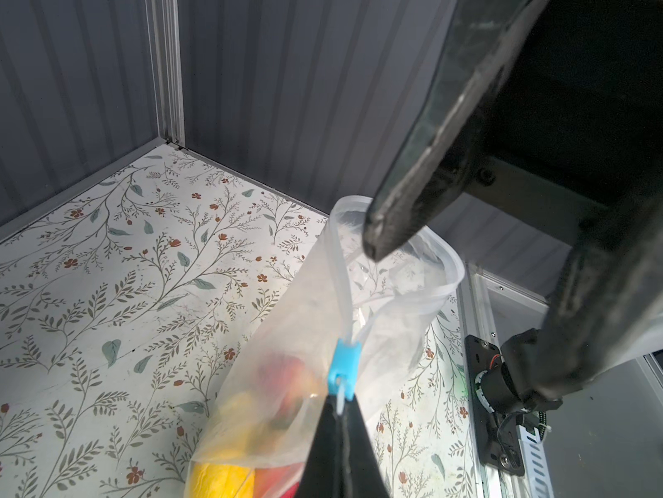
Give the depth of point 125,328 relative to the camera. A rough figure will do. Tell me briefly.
Estimated at 36 centimeters.
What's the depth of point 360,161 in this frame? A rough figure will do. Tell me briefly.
Looks like 60 centimeters.
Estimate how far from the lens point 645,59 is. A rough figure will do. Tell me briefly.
The depth is 7 centimeters.
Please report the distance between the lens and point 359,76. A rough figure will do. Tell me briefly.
The camera is 50 centimeters from point 359,76.
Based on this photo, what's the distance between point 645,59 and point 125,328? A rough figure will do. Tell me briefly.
47 centimeters or so.
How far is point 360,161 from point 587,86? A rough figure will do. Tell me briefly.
About 54 centimeters.
